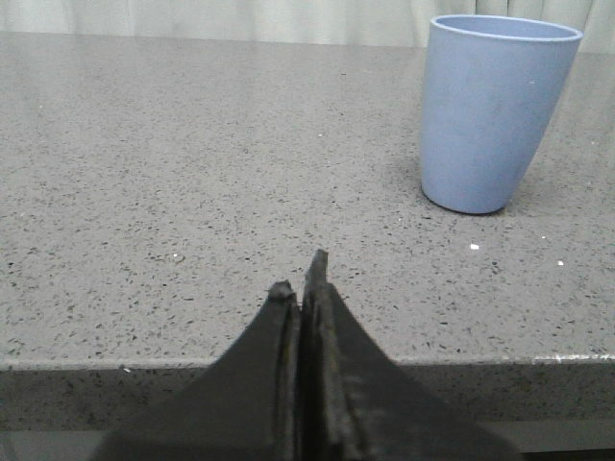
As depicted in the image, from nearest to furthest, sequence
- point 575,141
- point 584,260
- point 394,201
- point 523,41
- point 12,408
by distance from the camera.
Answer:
point 12,408 → point 523,41 → point 584,260 → point 394,201 → point 575,141

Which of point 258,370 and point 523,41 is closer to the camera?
point 258,370

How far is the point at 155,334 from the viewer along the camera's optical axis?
0.195 m

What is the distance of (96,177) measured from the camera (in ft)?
1.034

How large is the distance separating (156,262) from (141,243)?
0.066 feet

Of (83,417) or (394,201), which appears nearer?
(83,417)

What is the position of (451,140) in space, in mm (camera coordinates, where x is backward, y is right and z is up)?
(-268, 81, 39)

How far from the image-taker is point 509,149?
0.260 meters

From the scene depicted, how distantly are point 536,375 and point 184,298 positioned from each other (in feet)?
0.500

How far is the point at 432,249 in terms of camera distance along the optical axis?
0.258 meters

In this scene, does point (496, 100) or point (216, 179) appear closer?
point (496, 100)

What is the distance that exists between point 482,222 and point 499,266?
45 mm

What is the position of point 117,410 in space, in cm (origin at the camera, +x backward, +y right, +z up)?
(-18.8, -7.6, -8.0)

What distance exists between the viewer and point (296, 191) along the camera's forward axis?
0.309 metres

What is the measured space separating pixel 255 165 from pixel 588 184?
0.781 feet

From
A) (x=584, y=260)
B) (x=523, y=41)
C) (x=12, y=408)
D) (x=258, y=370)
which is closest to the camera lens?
(x=258, y=370)

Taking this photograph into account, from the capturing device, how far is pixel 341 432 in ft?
0.207

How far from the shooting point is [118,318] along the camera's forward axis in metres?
0.202

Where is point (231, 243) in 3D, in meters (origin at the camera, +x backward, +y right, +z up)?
(-0.254, -0.042, -0.018)

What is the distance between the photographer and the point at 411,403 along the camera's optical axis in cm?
6.8

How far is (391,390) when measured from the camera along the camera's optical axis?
7.2 cm

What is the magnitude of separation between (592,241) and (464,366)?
0.137 m

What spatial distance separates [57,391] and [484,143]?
0.765 ft
